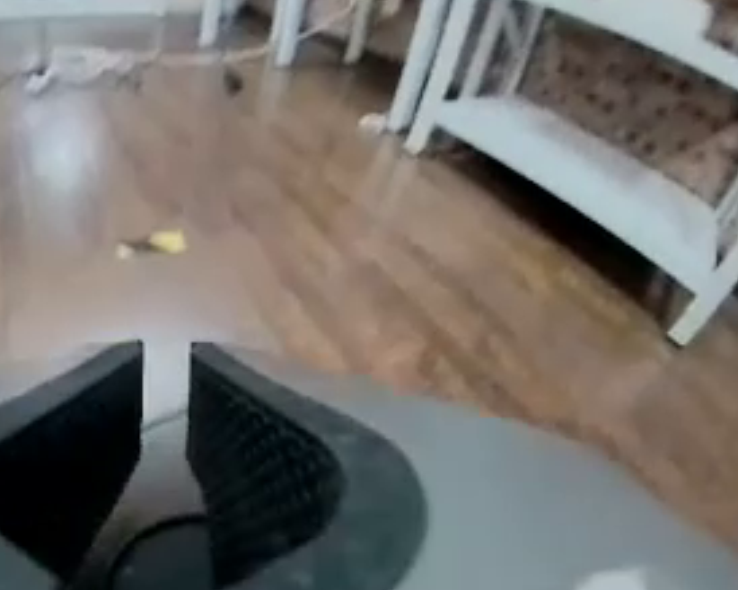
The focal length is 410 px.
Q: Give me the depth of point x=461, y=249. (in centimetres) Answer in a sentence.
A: As far as I can tell, point x=461, y=249 is 102.9 cm from the camera.
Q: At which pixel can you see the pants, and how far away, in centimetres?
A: This photo doesn't show any pants.
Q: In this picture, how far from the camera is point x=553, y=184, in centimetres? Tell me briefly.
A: Point x=553, y=184 is at a depth of 110.7 cm.
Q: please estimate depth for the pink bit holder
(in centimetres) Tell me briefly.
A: This photo doesn't show any pink bit holder.
